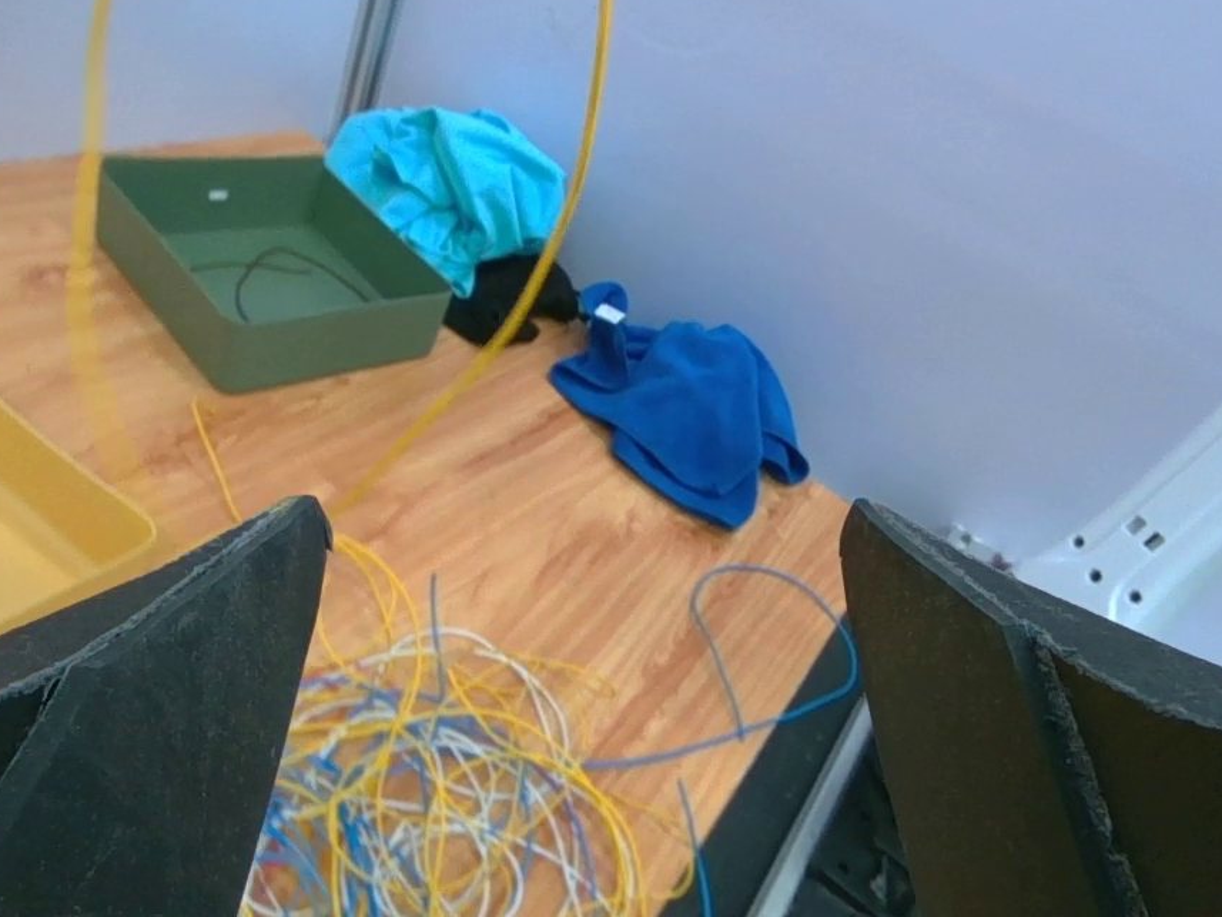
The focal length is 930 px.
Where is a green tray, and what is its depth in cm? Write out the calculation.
Position in the image: (261, 273)
Edge pixels: (118, 273), (435, 275)
Size in pixels = √((435 − 118)² + (275 − 273)²) = 317 px
Actual size ≈ 22.3 cm
Depth = focal length × actual size / size in pixels = 930 × 22.3 / 317 = 65.4 cm
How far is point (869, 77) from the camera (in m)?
0.710
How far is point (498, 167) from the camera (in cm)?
77.4
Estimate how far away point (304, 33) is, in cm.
88.6
